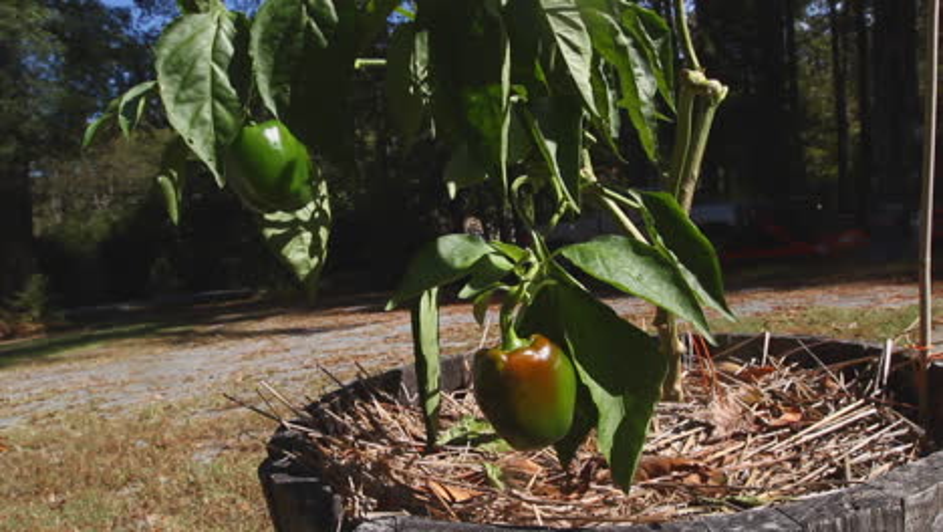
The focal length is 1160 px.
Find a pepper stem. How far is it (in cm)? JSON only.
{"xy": [508, 323], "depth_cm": 82.4}
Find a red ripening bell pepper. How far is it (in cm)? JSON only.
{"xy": [526, 391], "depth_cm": 80.3}
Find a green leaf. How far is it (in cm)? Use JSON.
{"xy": [605, 367], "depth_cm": 83.4}
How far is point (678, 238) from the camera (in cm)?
84.9
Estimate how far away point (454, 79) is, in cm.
80.2
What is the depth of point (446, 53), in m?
0.80
